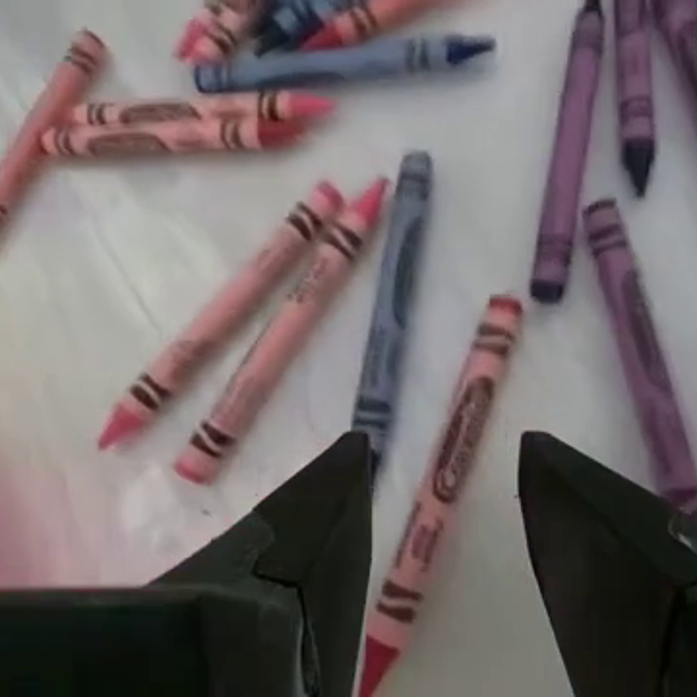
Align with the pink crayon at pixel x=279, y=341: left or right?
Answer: Left.
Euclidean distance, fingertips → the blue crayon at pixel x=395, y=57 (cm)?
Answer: 13.1 centimetres.
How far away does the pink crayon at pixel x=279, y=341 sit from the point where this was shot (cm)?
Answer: 15.9 centimetres.
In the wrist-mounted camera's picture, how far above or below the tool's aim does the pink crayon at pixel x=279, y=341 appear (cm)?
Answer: Up by 0.4 centimetres.
